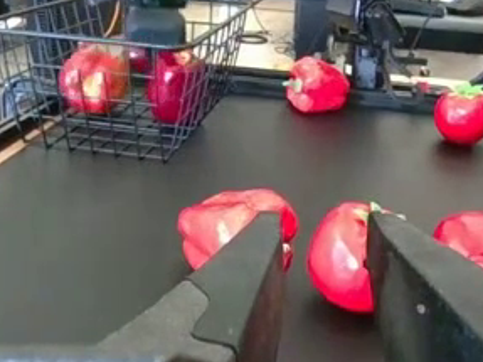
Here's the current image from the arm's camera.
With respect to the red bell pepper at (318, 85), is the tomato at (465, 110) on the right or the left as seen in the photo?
right
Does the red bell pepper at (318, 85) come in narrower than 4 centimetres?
no
